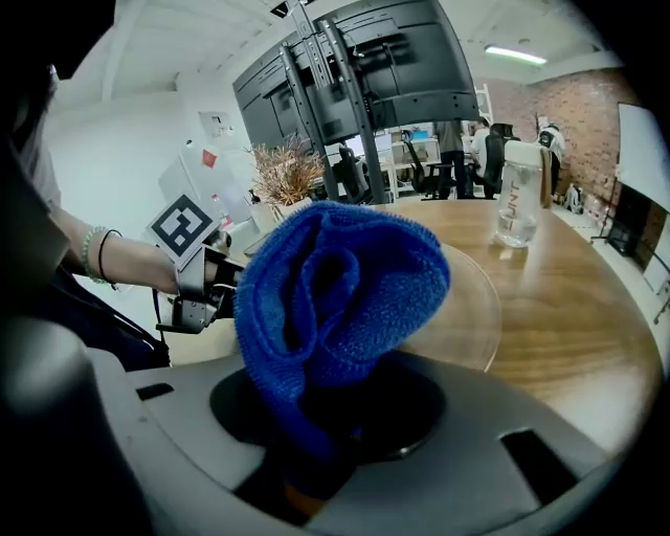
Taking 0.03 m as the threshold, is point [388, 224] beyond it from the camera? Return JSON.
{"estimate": true}
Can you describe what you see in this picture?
I see a bunched blue cloth held up close in front of me at a round wooden table with a clear bottle on it, with a person's arm and a black-and-white square marker to the left, and large screens seen from behind, office chairs and people in the background.
